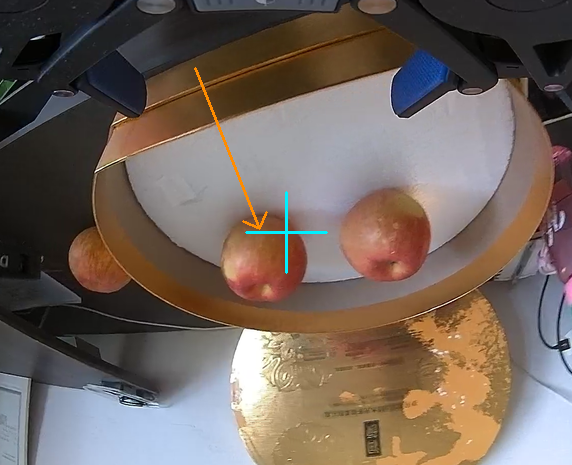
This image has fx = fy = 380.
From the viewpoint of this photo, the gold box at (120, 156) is 20.5 centimetres away.
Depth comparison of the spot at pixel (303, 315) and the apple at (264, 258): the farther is the spot at pixel (303, 315).
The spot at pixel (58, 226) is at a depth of 39.9 centimetres.
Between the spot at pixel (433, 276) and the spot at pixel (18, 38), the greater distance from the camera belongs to the spot at pixel (433, 276).
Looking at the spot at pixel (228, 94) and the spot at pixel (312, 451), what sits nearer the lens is the spot at pixel (228, 94).
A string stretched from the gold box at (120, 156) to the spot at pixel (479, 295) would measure 41.3 centimetres.
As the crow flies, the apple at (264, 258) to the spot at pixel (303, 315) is 15.0 centimetres.
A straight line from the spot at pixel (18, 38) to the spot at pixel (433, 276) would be 41.8 centimetres long.
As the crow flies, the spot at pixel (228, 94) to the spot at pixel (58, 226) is 32.7 centimetres.
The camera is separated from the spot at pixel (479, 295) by 41.4 centimetres.
